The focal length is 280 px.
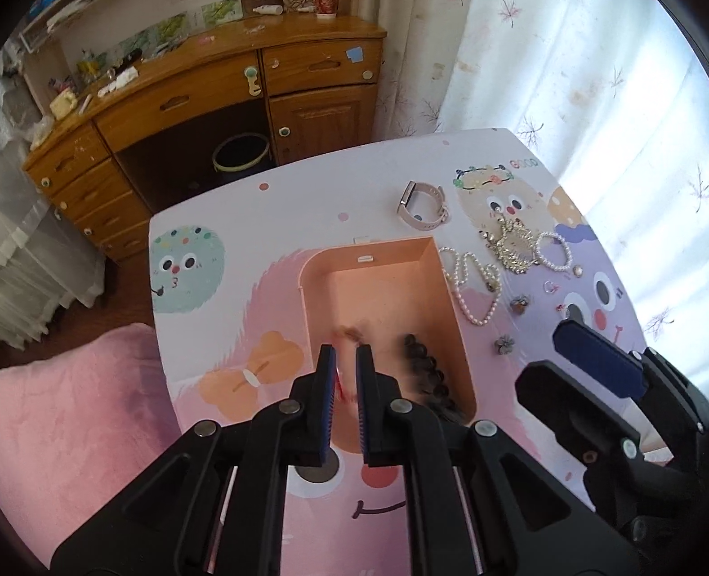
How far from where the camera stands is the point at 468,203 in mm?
346

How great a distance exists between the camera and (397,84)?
62.0 cm

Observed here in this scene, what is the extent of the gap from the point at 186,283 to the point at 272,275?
0.10 m

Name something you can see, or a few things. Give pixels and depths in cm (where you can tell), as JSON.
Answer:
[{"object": "peach open box", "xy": [448, 305], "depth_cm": 24.1}, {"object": "pearl necklace", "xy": [475, 282]}, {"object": "wooden desk", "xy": [210, 98], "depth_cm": 53.4}, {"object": "pearl bracelet", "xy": [554, 251]}, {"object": "pink watch", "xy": [421, 206], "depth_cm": 33.5}, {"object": "pink cushion", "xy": [75, 421]}]

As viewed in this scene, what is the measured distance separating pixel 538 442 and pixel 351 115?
3.023 feet

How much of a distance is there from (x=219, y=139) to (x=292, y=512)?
88.8 centimetres

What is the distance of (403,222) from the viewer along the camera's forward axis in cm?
32.4

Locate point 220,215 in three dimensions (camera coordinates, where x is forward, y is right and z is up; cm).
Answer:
(31.3, -16.8, 9.0)

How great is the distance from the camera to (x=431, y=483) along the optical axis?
0.160 feet

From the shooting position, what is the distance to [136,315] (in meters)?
0.86

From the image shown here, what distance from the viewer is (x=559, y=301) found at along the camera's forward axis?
298 millimetres

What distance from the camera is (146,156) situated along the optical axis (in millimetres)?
617

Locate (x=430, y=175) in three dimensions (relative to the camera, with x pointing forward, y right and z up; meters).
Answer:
(0.361, 0.109, 0.159)

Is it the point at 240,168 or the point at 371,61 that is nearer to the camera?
the point at 371,61

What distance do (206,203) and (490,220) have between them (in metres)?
0.38

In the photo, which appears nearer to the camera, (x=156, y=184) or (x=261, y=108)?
(x=261, y=108)

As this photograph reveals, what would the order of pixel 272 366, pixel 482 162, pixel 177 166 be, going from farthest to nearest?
pixel 177 166, pixel 482 162, pixel 272 366

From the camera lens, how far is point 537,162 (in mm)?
411
